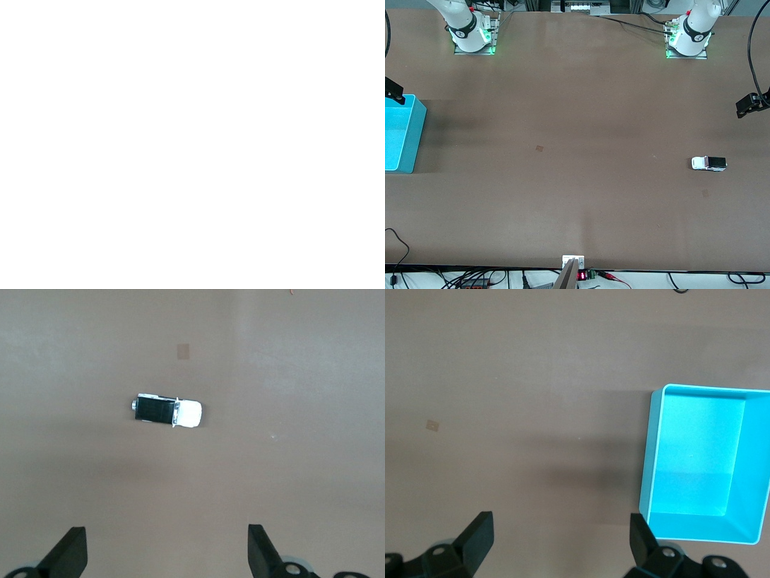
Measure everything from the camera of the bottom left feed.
how much sideways and how much vertical for the gripper to target the jeep near (168,411)
(in centimetres) A rough figure will do. Don't use digits.
=> Two centimetres to the left / six centimetres up
By how much should the gripper move forward to bring its tips level with the jeep near (168,411)? (in centimetres) A rough figure will do. Don't use digits.
=> Thirty-seven centimetres
